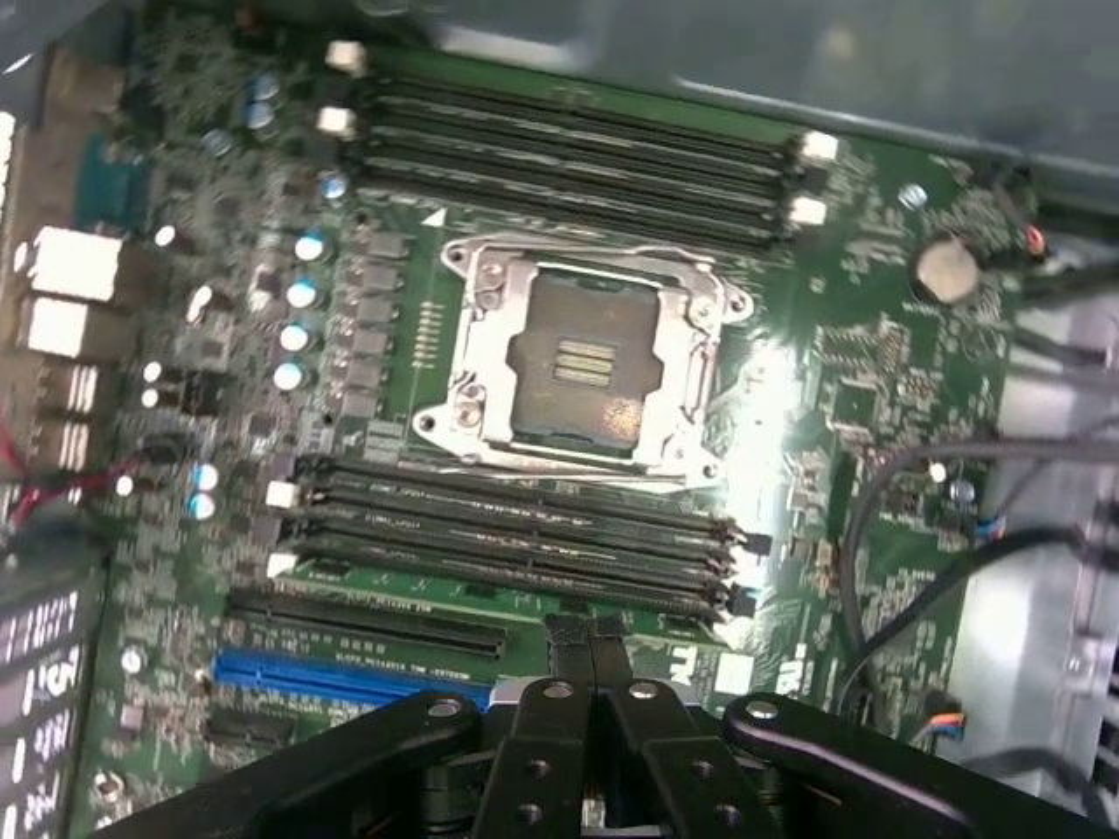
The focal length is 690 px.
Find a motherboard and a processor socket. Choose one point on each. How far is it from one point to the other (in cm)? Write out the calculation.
Motherboard: at (511, 348), depth ~ 22.3 cm
Processor socket: at (584, 348), depth ~ 22.5 cm
Offset across the image ~ 2.4 cm
Depth offset = 22.5 - 22.3 = 0.2 cm
Straight-line distance = sqrt(offset across the image**2 + depth offset**2) = sqrt(2.4**2 + 0.2**2) = 2.4 cm
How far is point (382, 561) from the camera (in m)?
0.22
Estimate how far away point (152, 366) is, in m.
0.21
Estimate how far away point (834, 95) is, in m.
0.21
